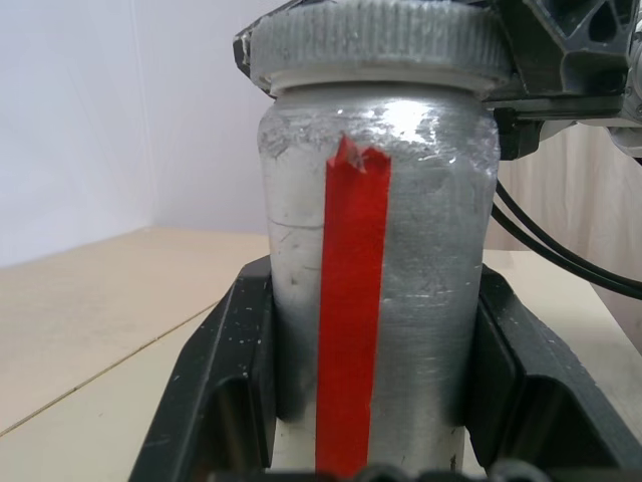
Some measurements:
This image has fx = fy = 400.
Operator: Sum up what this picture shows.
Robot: A close-up of a silvery cylindrical object marked with red tape, between the black jaws of a gripper above a pale surface.
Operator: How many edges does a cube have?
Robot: A cube has 12 edges.
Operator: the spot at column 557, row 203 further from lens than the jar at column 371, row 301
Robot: Yep.
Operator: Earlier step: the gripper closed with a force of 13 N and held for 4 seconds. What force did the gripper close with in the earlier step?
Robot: It closed with a force of 13 N.
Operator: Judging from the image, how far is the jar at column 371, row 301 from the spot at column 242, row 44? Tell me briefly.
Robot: Approximately 55 mm.
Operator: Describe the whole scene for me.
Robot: A silvery cylinder with a ridged top and a strip of red tape down its side stands upright between two black gripper jaws. Behind it is a pale, light wood-coloured surface with a seam running across it, and a plain whitish wall. Black mechanical parts and dark cables show at the upper right, in front of a beige curtain-like backdrop.
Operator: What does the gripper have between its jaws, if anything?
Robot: A silvery, jar-like container
